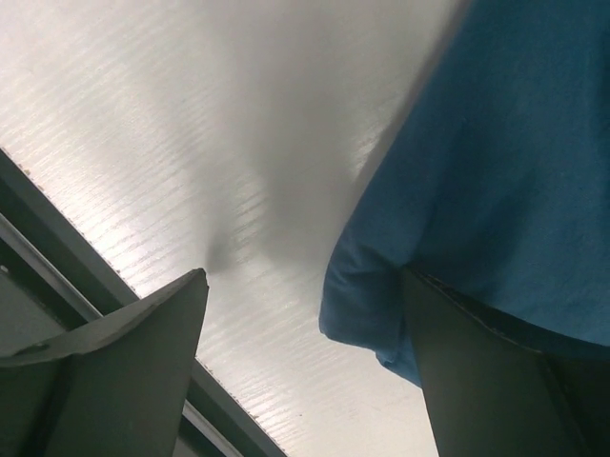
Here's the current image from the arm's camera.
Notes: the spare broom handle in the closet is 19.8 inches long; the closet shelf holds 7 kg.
> How far is the point at (340, 382) located from the blue shirt seen at (367, 305)? Answer in mm. Just the number.
53
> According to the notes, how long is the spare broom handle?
19.8 inches
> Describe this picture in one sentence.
Two dark gripper fingers reach over a pale, flat surface where a piece of dark blue fabric lies, with a dark edge running across the lower left corner.
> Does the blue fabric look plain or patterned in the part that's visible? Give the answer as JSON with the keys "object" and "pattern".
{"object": "blue fabric", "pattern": "plain"}
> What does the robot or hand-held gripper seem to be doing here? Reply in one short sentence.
It seems to be handling or folding a piece of cloth on a flat surface.
